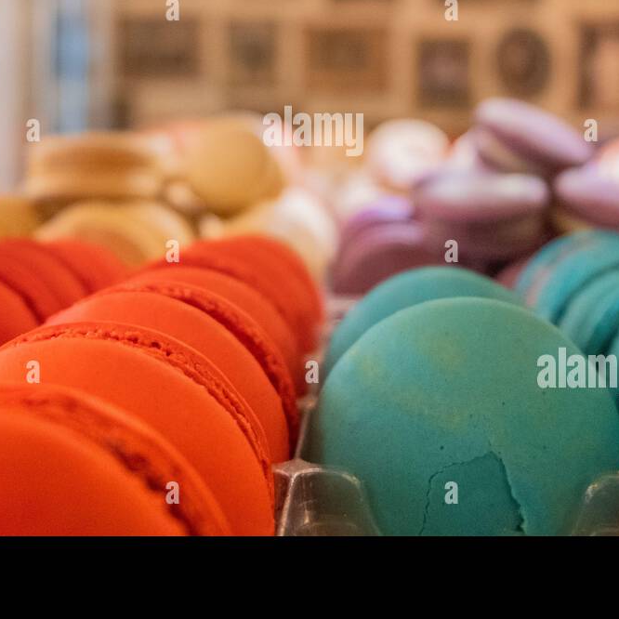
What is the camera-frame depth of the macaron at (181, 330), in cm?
16.6
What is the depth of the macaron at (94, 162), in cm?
35.4
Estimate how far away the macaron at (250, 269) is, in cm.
25.0
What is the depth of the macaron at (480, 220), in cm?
32.9
